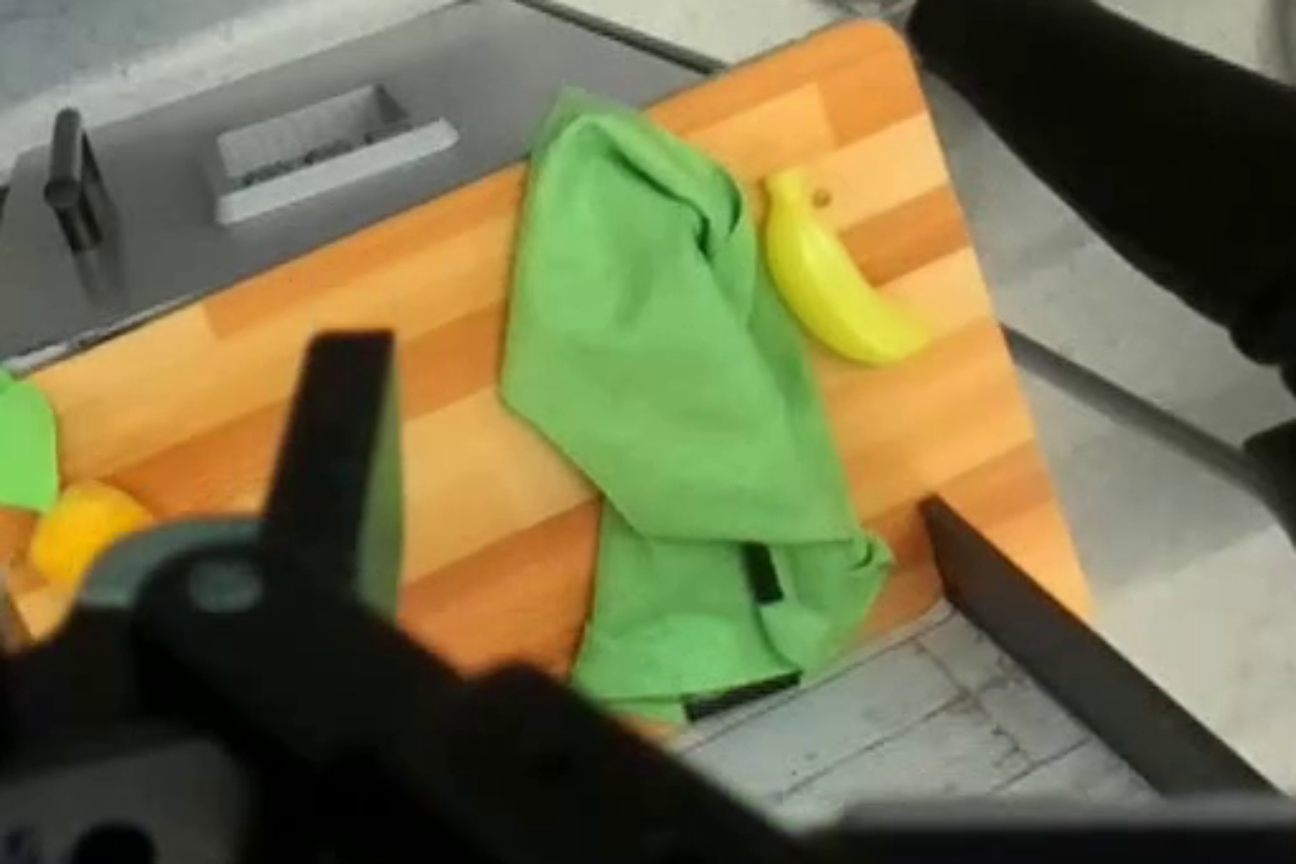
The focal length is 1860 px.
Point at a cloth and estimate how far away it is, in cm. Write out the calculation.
Pixel: (651, 359)
Edges: (573, 91), (754, 690)
Apparent size = √((754 - 573)² + (690 - 91)²) = 626 px
Real size ≈ 25.1 cm
Depth = focal length × real size / apparent size = 1860 × 25.1 / 626 = 74.6 cm
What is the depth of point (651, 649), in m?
0.739
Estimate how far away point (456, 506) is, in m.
0.723
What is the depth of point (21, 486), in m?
0.672
